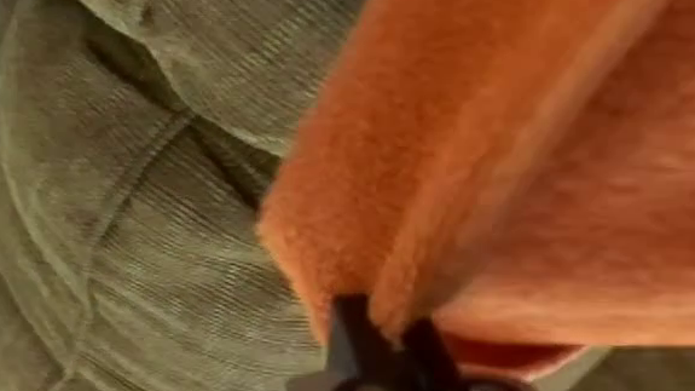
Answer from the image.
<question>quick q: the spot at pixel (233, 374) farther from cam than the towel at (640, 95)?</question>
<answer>yes</answer>
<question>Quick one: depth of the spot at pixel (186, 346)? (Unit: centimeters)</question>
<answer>46.8 centimeters</answer>
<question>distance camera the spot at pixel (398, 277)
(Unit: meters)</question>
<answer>0.153 meters</answer>
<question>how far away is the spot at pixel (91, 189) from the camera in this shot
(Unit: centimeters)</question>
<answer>40.8 centimeters</answer>
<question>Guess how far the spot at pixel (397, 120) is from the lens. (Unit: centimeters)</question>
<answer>15.5 centimeters</answer>
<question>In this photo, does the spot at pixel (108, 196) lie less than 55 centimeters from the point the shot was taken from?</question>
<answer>yes</answer>
